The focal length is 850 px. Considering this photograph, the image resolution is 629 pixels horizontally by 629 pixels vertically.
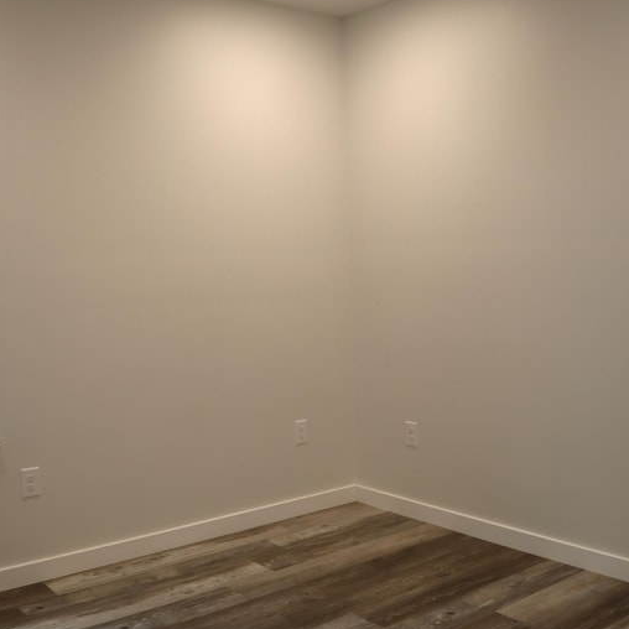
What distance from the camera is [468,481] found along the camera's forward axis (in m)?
3.80

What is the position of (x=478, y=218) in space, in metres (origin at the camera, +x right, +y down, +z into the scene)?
(0.70, -0.41, 3.66)

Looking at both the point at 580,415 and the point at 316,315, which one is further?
the point at 316,315

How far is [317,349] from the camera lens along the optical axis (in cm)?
418

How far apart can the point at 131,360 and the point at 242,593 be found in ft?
3.51

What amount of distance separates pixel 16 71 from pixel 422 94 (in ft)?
5.74

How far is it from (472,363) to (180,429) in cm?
132

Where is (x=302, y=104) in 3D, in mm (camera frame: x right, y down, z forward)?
(-57, -1011, 4104)

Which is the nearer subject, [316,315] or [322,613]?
[322,613]

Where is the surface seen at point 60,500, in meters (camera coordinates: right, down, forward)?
(-1.03, 0.76, 3.38)

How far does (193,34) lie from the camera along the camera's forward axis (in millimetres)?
3725

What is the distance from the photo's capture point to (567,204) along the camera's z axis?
331 cm

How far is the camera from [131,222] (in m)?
3.55

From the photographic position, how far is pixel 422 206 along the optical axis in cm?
390

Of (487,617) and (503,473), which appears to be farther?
(503,473)

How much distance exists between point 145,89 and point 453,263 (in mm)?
1529

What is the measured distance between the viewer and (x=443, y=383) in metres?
3.87

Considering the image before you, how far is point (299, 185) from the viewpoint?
13.4 ft

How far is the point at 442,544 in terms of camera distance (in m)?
3.68

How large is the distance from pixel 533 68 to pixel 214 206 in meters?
1.46

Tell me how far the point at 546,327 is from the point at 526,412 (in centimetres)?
38
